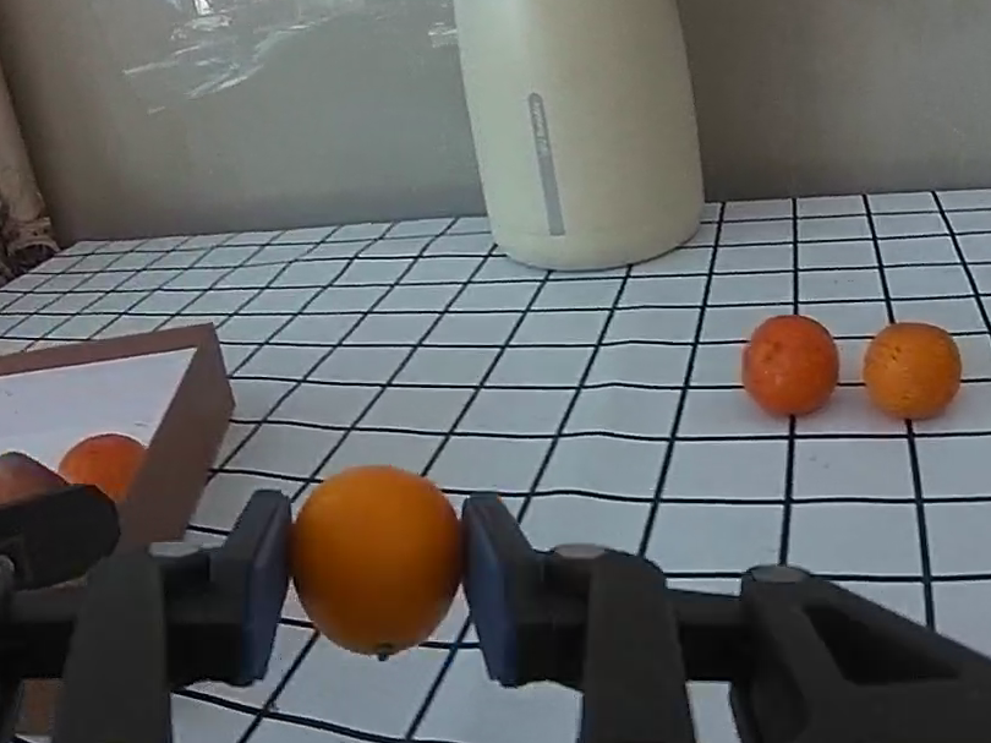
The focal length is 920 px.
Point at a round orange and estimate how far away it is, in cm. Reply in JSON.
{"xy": [374, 539], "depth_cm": 12.3}
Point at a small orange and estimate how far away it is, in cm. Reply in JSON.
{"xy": [912, 369], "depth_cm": 28.9}
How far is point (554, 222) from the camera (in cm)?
49.2
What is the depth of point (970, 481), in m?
0.259
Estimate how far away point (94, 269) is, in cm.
71.6
